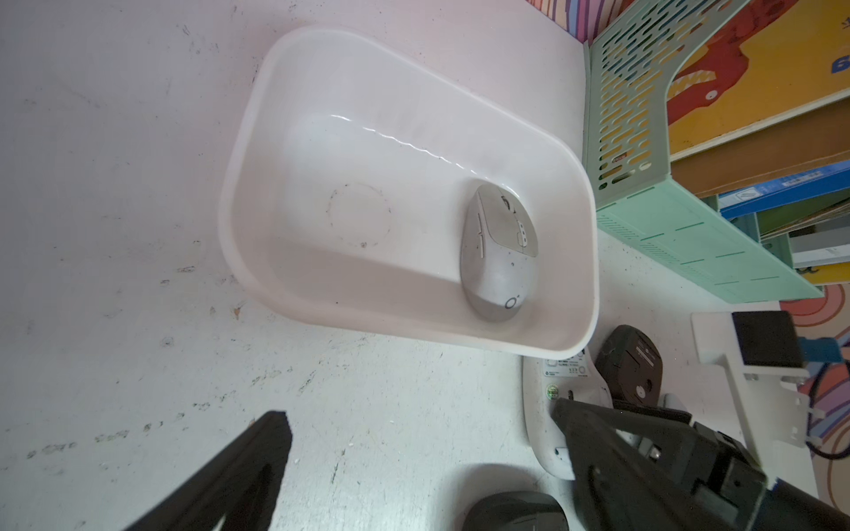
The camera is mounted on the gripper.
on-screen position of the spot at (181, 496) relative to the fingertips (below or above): below
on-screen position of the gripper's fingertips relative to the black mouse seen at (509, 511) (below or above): above
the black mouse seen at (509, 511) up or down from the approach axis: down
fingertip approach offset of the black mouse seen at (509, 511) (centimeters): 4.3
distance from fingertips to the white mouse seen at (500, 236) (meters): 0.159
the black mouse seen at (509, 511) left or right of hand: right
